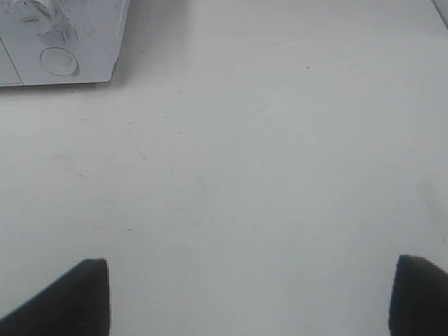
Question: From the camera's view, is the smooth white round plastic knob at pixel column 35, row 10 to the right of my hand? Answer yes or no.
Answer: No.

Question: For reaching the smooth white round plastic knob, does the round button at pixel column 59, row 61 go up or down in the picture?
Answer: Up.

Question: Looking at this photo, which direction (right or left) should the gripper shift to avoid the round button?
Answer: Right.

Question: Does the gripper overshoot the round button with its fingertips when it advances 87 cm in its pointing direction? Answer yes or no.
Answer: Yes.

